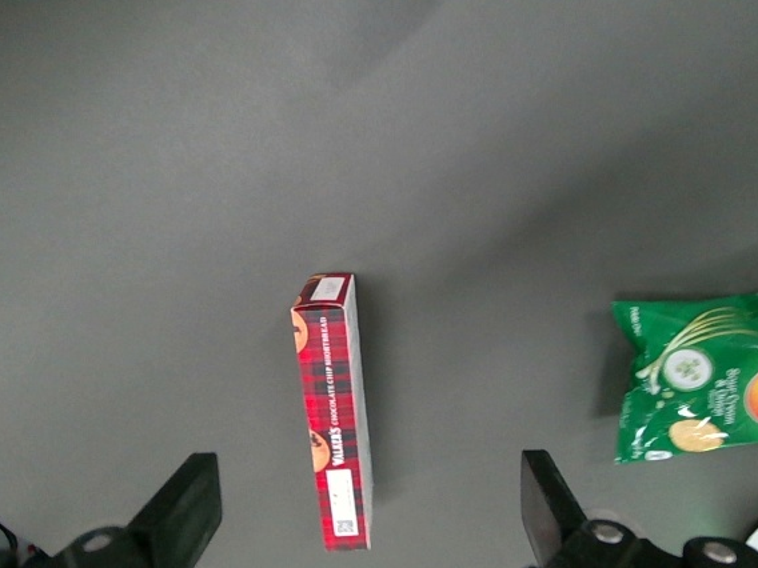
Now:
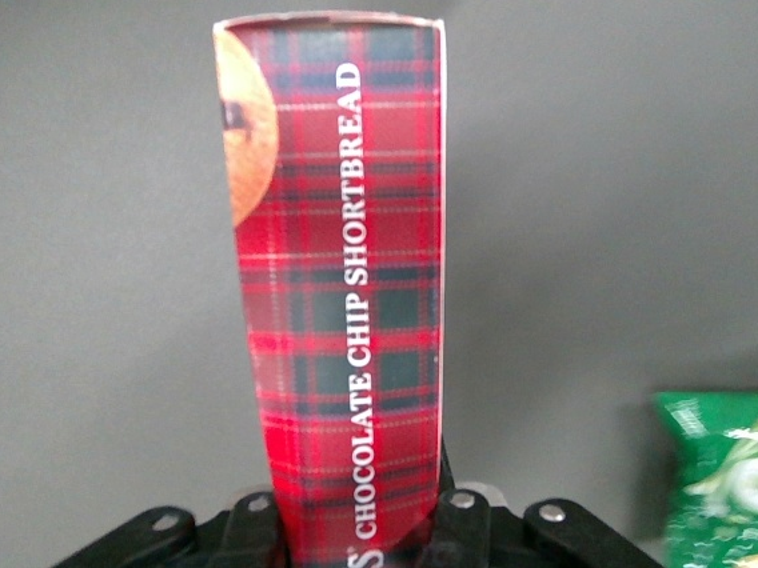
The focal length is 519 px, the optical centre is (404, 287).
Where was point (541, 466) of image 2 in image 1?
[526, 359]
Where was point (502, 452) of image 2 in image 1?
[495, 349]
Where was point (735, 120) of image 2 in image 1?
[685, 78]
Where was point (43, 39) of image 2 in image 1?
[140, 59]
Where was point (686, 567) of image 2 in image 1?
[637, 431]
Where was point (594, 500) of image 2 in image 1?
[569, 385]
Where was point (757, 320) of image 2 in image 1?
[703, 243]
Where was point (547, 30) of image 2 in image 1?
[520, 15]
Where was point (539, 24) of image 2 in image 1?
[513, 11]
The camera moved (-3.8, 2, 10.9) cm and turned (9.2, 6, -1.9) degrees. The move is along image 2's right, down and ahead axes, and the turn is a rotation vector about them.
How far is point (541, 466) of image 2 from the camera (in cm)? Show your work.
In image 1: (526, 359)
Lens distortion: small
With the camera's turn undone = (526, 359) rotated by (-9.2, -6, 1.9) degrees = (469, 448)
Disparity in x = 469 - 541 = -72 px
Pixels from centre = 469 - 404 = 65 px
Depth = (focal length * move right - pixels from centre * move ahead) / disparity = (519 * (-3.8) - 65 * 10.9) / (-72) = (-1972.2 - 708.5) / (-72) = -2680.7 / (-72) = 37.2 cm
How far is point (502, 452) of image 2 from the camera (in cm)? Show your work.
In image 1: (495, 349)
Lens distortion: small
With the camera's turn undone = (495, 349) rotated by (-9.2, -6, 1.9) degrees = (438, 437)
Disparity in x = 438 - 502 = -64 px
Pixels from centre = 438 - 404 = 34 px
Depth = (focal length * move right - pixels from centre * move ahead) / disparity = (519 * (-3.8) - 34 * 10.9) / (-64) = (-1972.2 - 370.6) / (-64) = -2342.8 / (-64) = 36.6 cm
